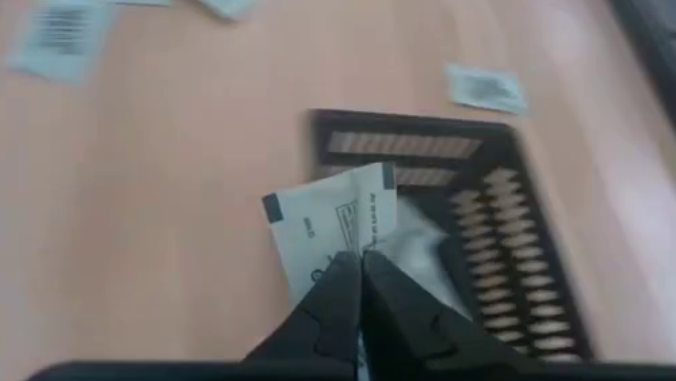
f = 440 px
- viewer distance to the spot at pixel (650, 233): 313 mm.
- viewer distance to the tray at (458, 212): 253 mm.
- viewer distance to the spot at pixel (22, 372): 155 mm.
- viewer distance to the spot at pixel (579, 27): 405 mm.
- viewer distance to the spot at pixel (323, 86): 272 mm.
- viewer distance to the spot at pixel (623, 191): 323 mm.
